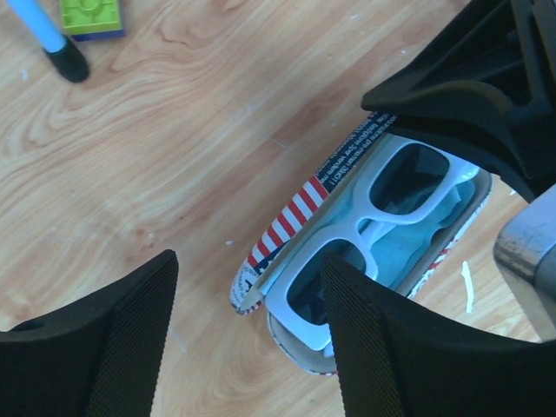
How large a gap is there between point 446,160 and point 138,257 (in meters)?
0.199

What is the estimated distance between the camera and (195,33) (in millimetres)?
246

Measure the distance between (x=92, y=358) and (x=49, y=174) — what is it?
0.682 ft

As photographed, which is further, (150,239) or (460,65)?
(150,239)

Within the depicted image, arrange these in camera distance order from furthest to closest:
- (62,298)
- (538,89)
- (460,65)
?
(62,298), (460,65), (538,89)

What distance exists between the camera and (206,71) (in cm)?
24.6

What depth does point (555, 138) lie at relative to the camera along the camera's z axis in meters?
0.099

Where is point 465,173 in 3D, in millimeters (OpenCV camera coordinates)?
(107, -20, 224)

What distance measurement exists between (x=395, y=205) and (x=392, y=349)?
6.24 inches

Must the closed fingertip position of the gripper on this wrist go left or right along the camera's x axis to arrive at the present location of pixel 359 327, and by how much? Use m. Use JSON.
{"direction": "right", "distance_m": 0.033}

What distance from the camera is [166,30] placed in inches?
9.62

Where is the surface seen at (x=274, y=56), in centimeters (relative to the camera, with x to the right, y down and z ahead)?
(-0.3, -10.1, 25.1)

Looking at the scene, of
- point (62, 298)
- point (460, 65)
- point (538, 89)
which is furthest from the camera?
point (62, 298)

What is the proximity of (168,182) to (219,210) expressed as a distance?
3.8 cm

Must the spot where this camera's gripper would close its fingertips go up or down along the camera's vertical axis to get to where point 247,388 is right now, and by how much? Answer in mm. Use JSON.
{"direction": "down", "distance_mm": 98}

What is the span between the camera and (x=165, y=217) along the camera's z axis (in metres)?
0.240

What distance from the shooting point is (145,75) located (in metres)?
0.242

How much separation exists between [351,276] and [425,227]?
0.126m

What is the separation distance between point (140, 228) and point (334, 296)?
0.516ft

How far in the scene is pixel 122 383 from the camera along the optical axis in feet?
0.276

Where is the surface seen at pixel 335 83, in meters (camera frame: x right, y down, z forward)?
(0.038, -0.083, 0.254)

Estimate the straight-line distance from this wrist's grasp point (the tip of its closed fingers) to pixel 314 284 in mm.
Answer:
71

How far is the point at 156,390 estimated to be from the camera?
23.6cm

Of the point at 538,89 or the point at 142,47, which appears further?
the point at 142,47

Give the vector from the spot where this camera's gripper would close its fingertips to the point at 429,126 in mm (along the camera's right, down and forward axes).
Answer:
(79, -56, 22)

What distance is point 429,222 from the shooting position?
224 millimetres

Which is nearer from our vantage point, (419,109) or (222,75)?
(419,109)
